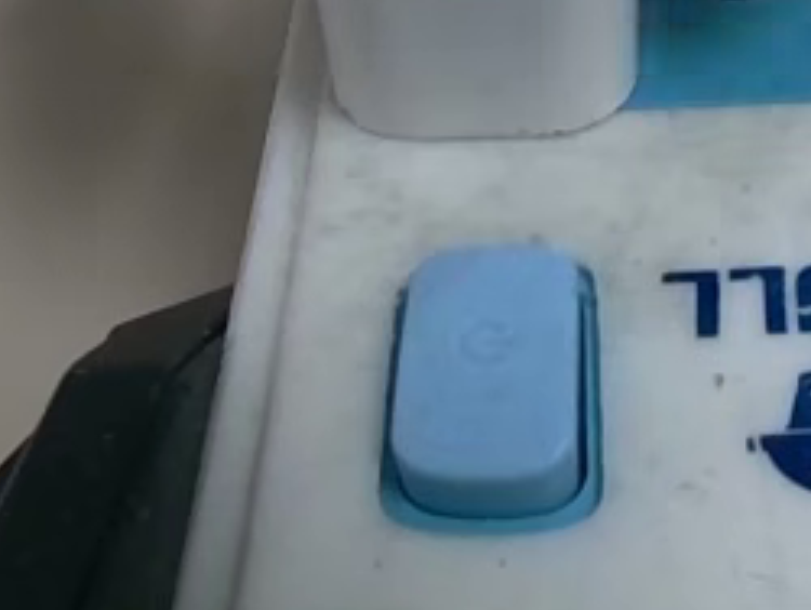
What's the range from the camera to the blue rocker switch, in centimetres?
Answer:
7.5cm
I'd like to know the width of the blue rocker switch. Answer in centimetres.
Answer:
1.2cm
